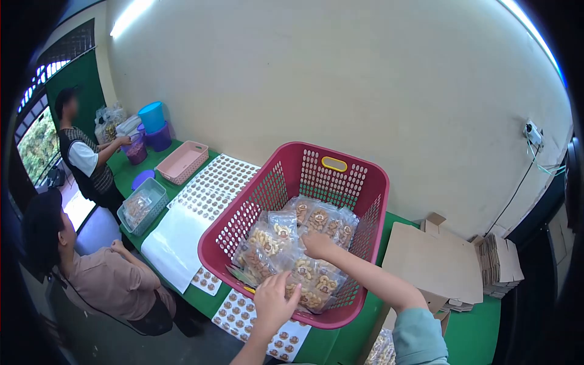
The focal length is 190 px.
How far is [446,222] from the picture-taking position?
0.736 m

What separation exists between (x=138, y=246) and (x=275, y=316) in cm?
84.9

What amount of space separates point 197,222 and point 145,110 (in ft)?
3.276

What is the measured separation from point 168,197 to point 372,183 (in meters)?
1.024

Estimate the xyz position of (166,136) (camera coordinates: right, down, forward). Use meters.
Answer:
(-1.071, -0.411, 1.245)

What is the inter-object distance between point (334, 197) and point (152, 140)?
1.459 meters

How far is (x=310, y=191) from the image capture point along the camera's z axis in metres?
0.845

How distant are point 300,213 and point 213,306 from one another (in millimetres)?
510

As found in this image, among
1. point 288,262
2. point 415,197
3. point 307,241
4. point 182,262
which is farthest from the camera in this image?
point 415,197

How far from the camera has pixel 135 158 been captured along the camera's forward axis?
3.509 feet

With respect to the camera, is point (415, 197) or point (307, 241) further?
point (415, 197)

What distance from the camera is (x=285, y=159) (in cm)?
73.6

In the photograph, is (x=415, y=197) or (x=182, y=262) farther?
(x=415, y=197)

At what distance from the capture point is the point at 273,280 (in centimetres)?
34.6

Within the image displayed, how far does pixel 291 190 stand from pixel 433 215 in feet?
2.463

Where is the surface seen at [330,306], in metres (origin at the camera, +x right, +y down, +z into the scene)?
(0.112, 0.382, 0.494)

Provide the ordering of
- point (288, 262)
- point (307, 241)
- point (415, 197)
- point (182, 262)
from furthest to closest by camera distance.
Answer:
point (415, 197)
point (182, 262)
point (288, 262)
point (307, 241)

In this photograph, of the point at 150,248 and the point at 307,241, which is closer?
the point at 307,241

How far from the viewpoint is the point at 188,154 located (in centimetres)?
114.2

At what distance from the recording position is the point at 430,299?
1.708 ft

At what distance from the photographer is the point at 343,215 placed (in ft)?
2.412

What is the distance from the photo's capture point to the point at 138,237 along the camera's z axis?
684mm

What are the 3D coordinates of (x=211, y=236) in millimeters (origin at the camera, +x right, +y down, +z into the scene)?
(-226, 139, 458)
